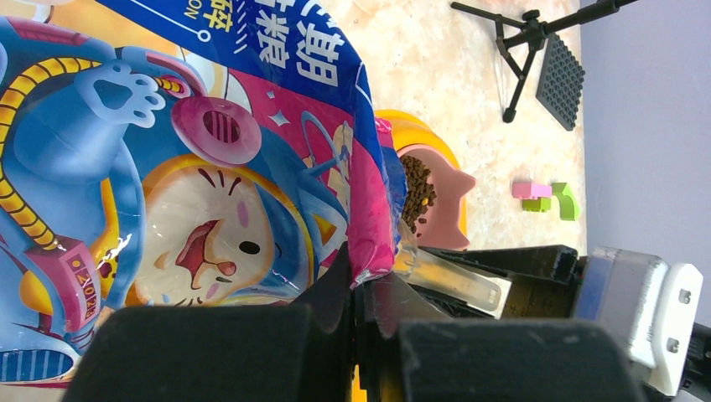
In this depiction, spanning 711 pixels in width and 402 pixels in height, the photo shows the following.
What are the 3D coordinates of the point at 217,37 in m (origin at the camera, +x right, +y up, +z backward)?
(-0.059, 0.068, -0.148)

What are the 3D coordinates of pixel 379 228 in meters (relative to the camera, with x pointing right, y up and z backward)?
(0.005, -0.008, -0.101)

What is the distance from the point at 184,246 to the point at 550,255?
0.634 feet

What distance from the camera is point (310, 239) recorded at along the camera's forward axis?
0.525 feet

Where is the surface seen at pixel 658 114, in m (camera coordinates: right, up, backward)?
(0.559, 0.164, -0.673)

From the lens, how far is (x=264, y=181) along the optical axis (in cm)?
16.2

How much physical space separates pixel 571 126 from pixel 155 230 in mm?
738

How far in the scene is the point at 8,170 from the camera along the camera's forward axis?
0.128 m

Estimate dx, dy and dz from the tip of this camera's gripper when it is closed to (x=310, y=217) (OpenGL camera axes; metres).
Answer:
(-0.022, 0.012, -0.010)

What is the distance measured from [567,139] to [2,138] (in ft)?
2.537

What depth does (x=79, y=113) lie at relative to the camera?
138mm

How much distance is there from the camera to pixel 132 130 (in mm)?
149

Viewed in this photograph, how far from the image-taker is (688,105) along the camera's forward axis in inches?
25.09

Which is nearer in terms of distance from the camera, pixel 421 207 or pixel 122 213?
pixel 122 213

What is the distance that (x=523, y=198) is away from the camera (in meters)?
0.579

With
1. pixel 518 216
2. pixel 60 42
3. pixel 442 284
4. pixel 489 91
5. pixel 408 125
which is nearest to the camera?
pixel 60 42

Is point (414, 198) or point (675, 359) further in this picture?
point (414, 198)

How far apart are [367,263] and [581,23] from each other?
0.505 metres

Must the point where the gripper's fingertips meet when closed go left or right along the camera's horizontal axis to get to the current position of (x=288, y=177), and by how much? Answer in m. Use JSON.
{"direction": "left", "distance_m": 0.032}

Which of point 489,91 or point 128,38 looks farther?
point 489,91

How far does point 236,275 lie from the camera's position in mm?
164

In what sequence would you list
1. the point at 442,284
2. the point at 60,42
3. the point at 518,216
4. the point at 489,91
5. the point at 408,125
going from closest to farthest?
the point at 60,42, the point at 442,284, the point at 408,125, the point at 489,91, the point at 518,216

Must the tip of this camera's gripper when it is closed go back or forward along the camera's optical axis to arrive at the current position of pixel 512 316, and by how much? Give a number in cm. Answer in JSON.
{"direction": "back", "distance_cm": 11.5}

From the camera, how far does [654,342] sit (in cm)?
13.8

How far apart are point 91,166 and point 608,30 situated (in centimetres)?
89.8

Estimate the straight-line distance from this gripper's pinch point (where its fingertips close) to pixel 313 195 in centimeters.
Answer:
3.1

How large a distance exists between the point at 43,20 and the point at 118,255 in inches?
3.66
